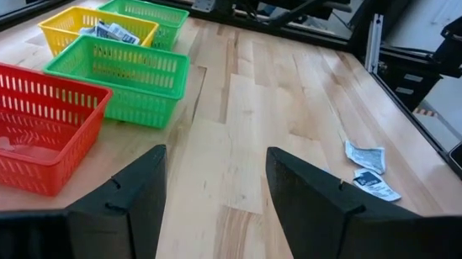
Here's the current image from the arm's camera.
Cutting the print down the middle and keeping only the left piece, would you still have most of the white packet seen at x=369, y=157?
a: yes
b: no
b
Going by the picture, should the white packet seen at x=369, y=157 be shifted right or left to make it less off-centre?
a: left
b: right
a
